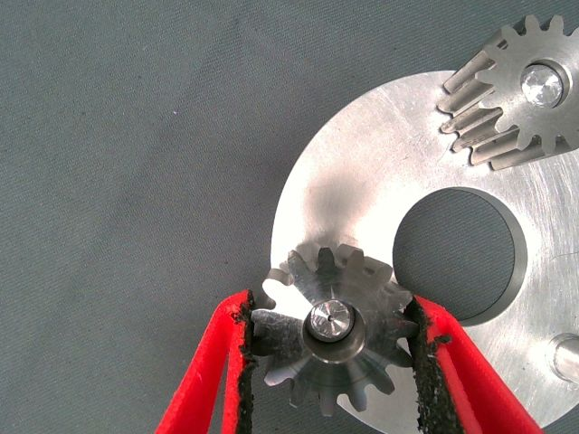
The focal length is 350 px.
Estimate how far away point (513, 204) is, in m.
0.127
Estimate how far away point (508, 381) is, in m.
0.125
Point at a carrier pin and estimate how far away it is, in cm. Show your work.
Position in the image: (327, 317)
Opposite edges: (310, 311), (350, 331)
Size in the image = √((350 − 310)² + (331 − 311)²) = 45 px
Physical size ≈ 1.1 cm
Depth = focal length × physical size / size in the image = 350 × 1.1 / 45 = 8.6 cm
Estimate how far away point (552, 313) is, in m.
0.127
